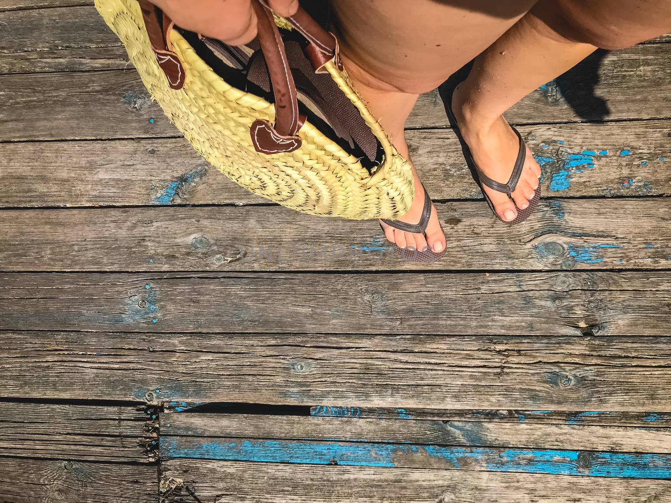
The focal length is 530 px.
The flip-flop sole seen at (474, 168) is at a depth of 32.8 inches.
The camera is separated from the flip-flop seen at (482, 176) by 31.8 inches.
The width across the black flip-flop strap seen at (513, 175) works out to 3.3 inches.
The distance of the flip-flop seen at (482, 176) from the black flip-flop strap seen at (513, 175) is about 1.7 inches.
